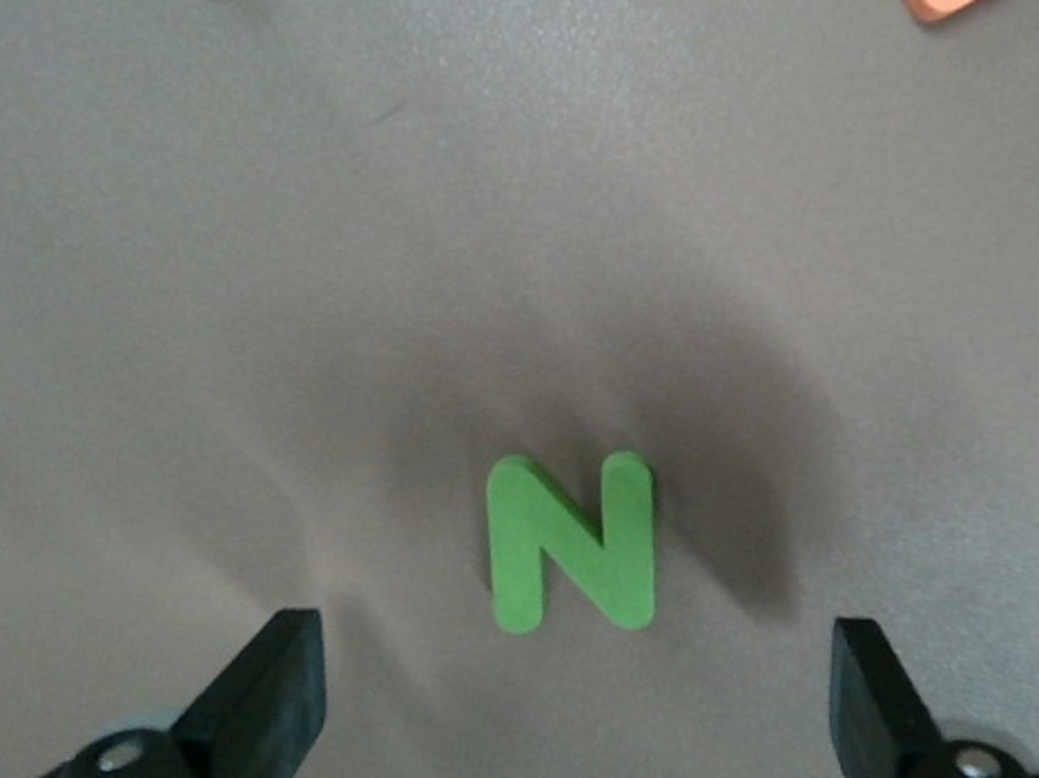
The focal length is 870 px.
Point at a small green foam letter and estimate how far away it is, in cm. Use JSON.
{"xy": [533, 522], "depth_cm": 15.6}
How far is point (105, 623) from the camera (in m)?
0.164
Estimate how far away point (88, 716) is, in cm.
16.6
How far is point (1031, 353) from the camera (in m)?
0.159
